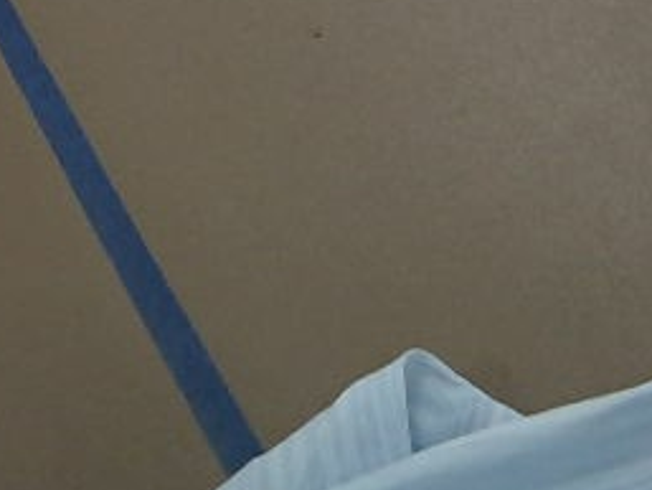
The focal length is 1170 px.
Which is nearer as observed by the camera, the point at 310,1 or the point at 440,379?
the point at 440,379

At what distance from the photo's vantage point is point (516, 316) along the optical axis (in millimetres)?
268

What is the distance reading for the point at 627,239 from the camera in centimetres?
26.7

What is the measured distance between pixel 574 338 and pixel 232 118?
113mm

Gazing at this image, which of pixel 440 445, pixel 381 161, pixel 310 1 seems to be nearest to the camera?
pixel 440 445

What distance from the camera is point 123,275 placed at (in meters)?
0.308

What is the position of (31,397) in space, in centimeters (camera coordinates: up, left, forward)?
(-3.7, 7.3, 30.1)

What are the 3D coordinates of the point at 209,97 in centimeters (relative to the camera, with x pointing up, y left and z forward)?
(4.1, 3.2, 32.4)

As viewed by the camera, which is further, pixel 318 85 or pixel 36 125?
pixel 36 125

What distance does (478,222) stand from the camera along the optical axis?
0.922 ft

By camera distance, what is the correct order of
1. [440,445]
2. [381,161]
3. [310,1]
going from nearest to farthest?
[440,445] → [381,161] → [310,1]

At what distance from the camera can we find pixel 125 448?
0.286 meters

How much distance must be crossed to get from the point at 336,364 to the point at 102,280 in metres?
0.070

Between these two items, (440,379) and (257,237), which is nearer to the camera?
(440,379)

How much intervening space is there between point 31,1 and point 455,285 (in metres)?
0.173

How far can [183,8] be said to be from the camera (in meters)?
0.342

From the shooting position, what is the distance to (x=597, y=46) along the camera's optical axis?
0.954 feet

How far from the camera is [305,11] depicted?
327mm

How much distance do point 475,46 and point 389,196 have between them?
0.047 meters

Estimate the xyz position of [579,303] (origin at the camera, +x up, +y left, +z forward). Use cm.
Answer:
(-1.3, -5.7, 26.4)

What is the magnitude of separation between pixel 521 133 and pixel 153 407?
111 millimetres

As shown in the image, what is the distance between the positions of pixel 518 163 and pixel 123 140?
11.3 centimetres

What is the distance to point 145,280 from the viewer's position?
30.5 cm
